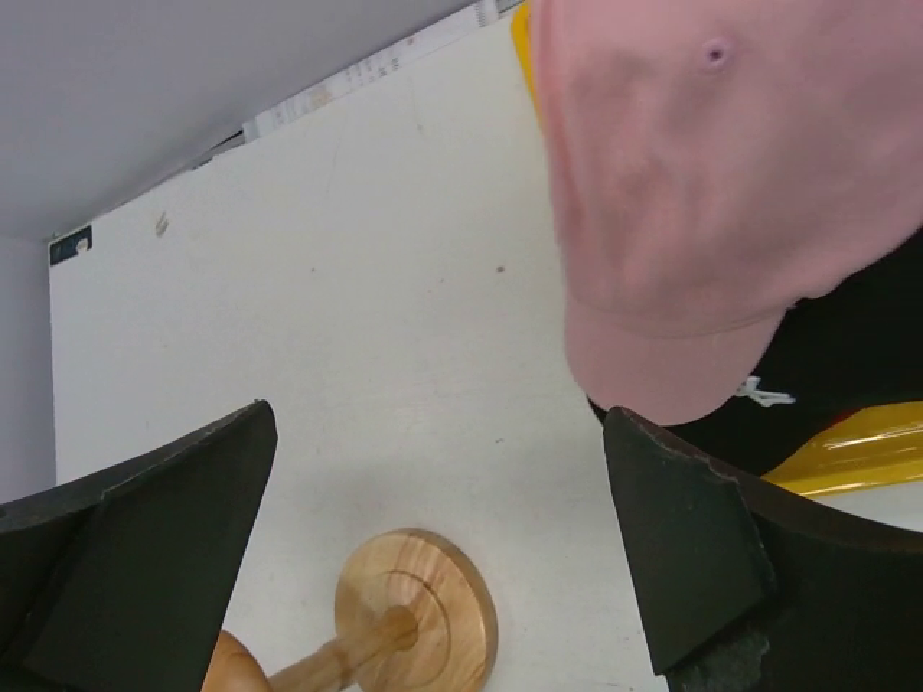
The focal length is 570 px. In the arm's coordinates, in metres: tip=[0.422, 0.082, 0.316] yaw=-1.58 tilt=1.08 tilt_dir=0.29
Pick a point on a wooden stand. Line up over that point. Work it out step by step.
Wooden stand: at (414, 616)
Where the gripper would land: (654, 420)
Offset right in the image: about -0.190 m
Offset up in the image: about -0.161 m
Image right, in the arm's axes = (cos(yaw), sin(yaw)) = (cos(-1.58), sin(-1.58)) = (-0.009, -1.000)
Image up, in the arm's axes = (-sin(yaw), cos(yaw)) = (1.000, -0.009)
Move = offset right * image right + offset up * image up = -0.190 * (-0.009, -1.000) + (-0.161) * (1.000, -0.009) = (-0.159, 0.191) m
Target = tip + move = (0.422, 0.082) + (-0.159, 0.191) = (0.263, 0.273) m
Length of the move = sqrt((-0.159)^2 + 0.191^2) = 0.249 m
Lined up before moving (within 0.02 m)? 0.249 >= 0.02, so no
